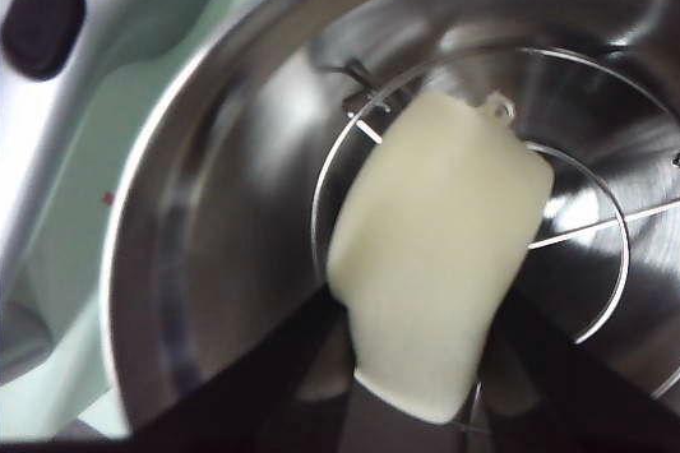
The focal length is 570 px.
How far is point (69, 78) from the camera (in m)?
0.12
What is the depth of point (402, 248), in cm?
10.5
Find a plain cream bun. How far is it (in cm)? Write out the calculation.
Pixel: (434, 249)
Endpoints: (342, 207), (513, 279)
Apparent size = √((513 - 342)² + (279 - 207)²) = 186 px
Real size ≈ 3.4 cm
Depth = focal length × real size / apparent size = 570 × 3.4 / 186 = 10.4 cm
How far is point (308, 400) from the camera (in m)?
0.08
